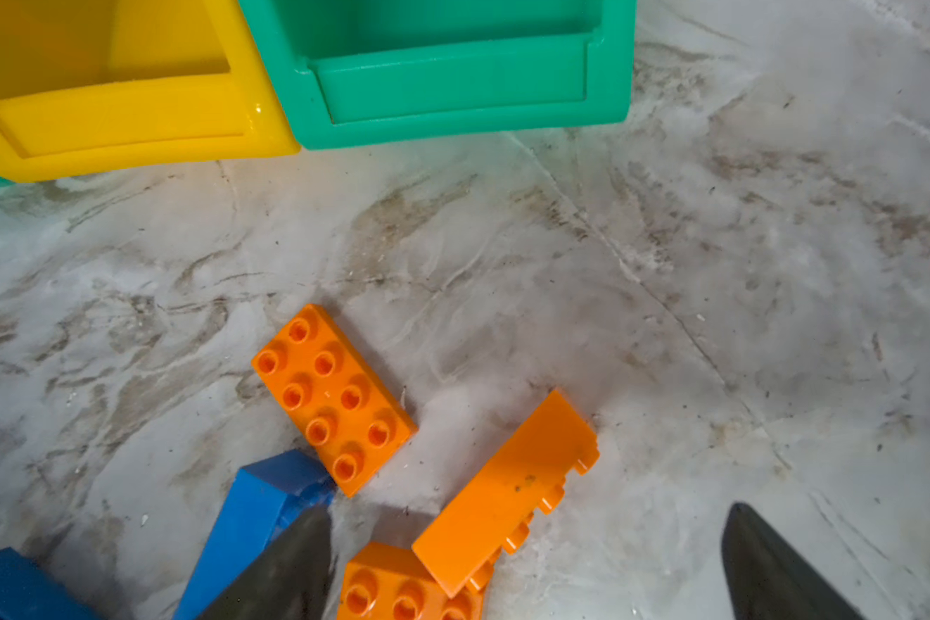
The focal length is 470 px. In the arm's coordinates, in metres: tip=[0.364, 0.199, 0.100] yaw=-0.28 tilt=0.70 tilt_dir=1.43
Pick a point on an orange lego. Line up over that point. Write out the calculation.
Orange lego: at (517, 484)
Spot straight below the gripper: (551, 479)
Offset right in the picture ≈ -0.011 m
Offset up in the picture ≈ -0.002 m
Picture right, in the arm's axes = (cos(yaw), sin(yaw)) = (cos(-0.28), sin(-0.28)) = (0.961, -0.276)
Picture up, in the arm's axes = (-sin(yaw), cos(yaw)) = (0.276, 0.961)
Move = offset right × picture right + offset up × picture up = -0.011 × (0.961, -0.276) + (-0.002) × (0.276, 0.961) = (-0.011, 0.001) m
Goal = tip + move = (0.364, 0.199) + (-0.011, 0.001) = (0.353, 0.200) m
Distance to move = √((-0.011)² + 0.001²) = 0.011 m
Lined up already (within 0.02 m)? 0.011 < 0.02, so yes
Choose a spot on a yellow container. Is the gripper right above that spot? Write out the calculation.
Yellow container: at (53, 9)
Spot straight below the gripper: (551, 479)
Offset right in the picture ≈ -0.210 m
Offset up in the picture ≈ 0.169 m
Picture right, in the arm's axes = (cos(yaw), sin(yaw)) = (cos(-0.28), sin(-0.28)) = (0.961, -0.276)
Picture up, in the arm's axes = (-sin(yaw), cos(yaw)) = (0.276, 0.961)
Move = offset right × picture right + offset up × picture up = -0.210 × (0.961, -0.276) + 0.169 × (0.276, 0.961) = (-0.155, 0.220) m
Goal = tip + move = (0.364, 0.199) + (-0.155, 0.220) = (0.209, 0.419) m
Distance to move = √((-0.155)² + 0.220²) = 0.269 m
Lined up (within 0.02 m)? 0.269 ≥ 0.02, so no
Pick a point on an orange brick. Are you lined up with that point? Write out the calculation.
Orange brick: at (320, 378)
Spot straight below the gripper: (551, 479)
Offset right in the picture ≈ -0.090 m
Offset up in the picture ≈ 0.027 m
Picture right, in the arm's axes = (cos(yaw), sin(yaw)) = (cos(-0.28), sin(-0.28)) = (0.961, -0.276)
Picture up, in the arm's axes = (-sin(yaw), cos(yaw)) = (0.276, 0.961)
Move = offset right × picture right + offset up × picture up = -0.090 × (0.961, -0.276) + 0.027 × (0.276, 0.961) = (-0.079, 0.051) m
Goal = tip + move = (0.364, 0.199) + (-0.079, 0.051) = (0.285, 0.250) m
Distance to move = √((-0.079)² + 0.051²) = 0.094 m
Lined up (within 0.02 m)? 0.094 ≥ 0.02, so no
